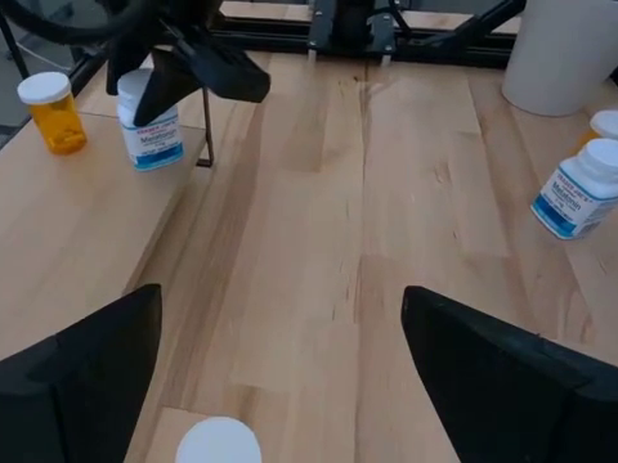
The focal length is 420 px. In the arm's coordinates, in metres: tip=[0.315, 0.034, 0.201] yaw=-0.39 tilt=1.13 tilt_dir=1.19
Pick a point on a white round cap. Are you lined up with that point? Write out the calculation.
White round cap: at (219, 441)
Where the gripper would land if lowered straight down: below the image
Error right in the image ~ -0.032 m
Error up in the image ~ 0.015 m
Image right, in the arm's axes = (cos(yaw), sin(yaw)) = (cos(-0.39), sin(-0.39)) = (0.925, -0.380)
Image up, in the arm's axes = (-sin(yaw), cos(yaw)) = (0.380, 0.925)
Move = error right * image right + error up * image up = -0.032 * (0.925, -0.380) + 0.015 * (0.380, 0.925) = (-0.024, 0.026) m
New position = tip + move = (0.315, 0.034) + (-0.024, 0.026) = (0.291, 0.060) m
Length of the move = sqrt((-0.024)**2 + 0.026**2) = 0.035 m
Lined up (within 0.02 m)? 0.035 >= 0.02, so no
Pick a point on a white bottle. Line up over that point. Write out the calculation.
White bottle: at (586, 188)
Where the gripper would land if lowered straight down: below the image
Error right in the image ~ 0.271 m
Error up in the image ~ 0.213 m
Image right, in the arm's axes = (cos(yaw), sin(yaw)) = (cos(-0.39), sin(-0.39)) = (0.925, -0.380)
Image up, in the arm's axes = (-sin(yaw), cos(yaw)) = (0.380, 0.925)
Move = error right * image right + error up * image up = 0.271 * (0.925, -0.380) + 0.213 * (0.380, 0.925) = (0.332, 0.094) m
New position = tip + move = (0.315, 0.034) + (0.332, 0.094) = (0.647, 0.128) m
Length of the move = sqrt(0.332**2 + 0.094**2) = 0.345 m
Lined up before moving (within 0.02 m)? 0.345 >= 0.02, so no
